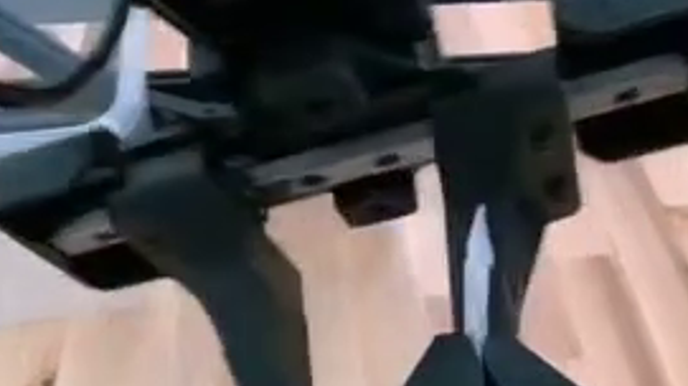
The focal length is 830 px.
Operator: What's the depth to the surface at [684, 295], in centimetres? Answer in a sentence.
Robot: Seen from the camera, the surface at [684, 295] lies at a depth of 50.6cm.
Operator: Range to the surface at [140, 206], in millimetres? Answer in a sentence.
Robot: Relative to the camera, the surface at [140, 206] sits at a depth of 198mm.
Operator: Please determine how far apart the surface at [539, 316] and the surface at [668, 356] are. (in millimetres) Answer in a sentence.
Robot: Measured point to point, the surface at [539, 316] and the surface at [668, 356] are 79mm apart.
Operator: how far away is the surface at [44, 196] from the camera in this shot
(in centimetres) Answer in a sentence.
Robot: Relative to the camera, the surface at [44, 196] sits at a depth of 20.6cm.
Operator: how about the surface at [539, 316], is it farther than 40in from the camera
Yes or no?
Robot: No
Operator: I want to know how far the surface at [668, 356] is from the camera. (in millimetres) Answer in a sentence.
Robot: Looking through the camera, the surface at [668, 356] is about 471mm away.
